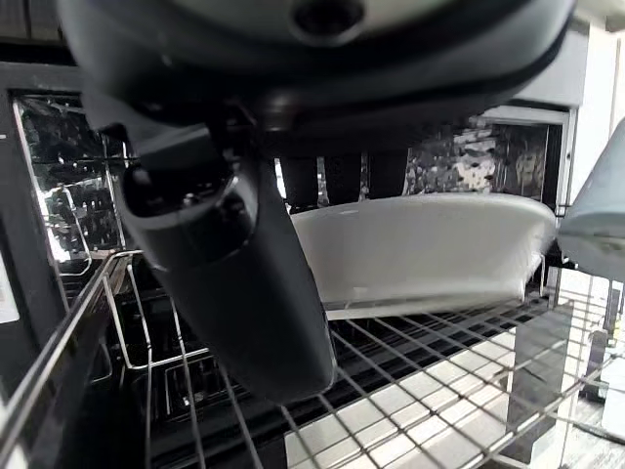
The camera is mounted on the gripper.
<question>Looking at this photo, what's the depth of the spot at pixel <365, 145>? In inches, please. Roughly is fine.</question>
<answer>3 inches</answer>
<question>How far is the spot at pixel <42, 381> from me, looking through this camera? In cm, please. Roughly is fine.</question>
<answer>14 centimeters</answer>
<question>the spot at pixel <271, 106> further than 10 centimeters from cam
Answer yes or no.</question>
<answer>No</answer>
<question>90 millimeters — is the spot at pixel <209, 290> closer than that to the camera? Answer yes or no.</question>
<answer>Yes</answer>
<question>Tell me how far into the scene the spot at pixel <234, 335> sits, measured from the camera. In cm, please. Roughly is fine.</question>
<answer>7 centimeters</answer>
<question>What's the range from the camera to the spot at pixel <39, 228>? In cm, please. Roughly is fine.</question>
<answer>16 centimeters</answer>
